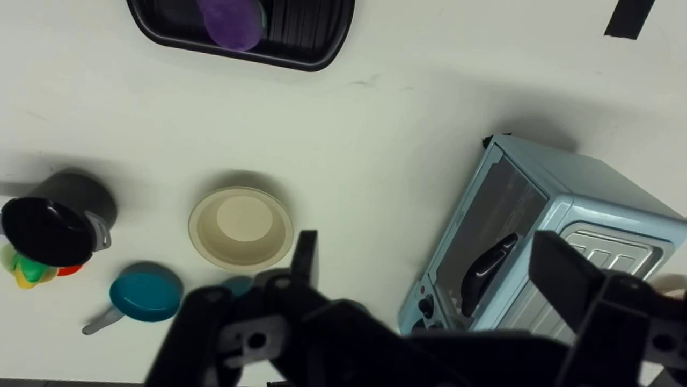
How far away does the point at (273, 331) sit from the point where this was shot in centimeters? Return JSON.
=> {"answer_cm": 11.6}
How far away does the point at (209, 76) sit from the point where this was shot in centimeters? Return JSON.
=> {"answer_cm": 51.8}
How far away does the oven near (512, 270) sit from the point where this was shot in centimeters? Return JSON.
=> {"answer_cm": 45.2}
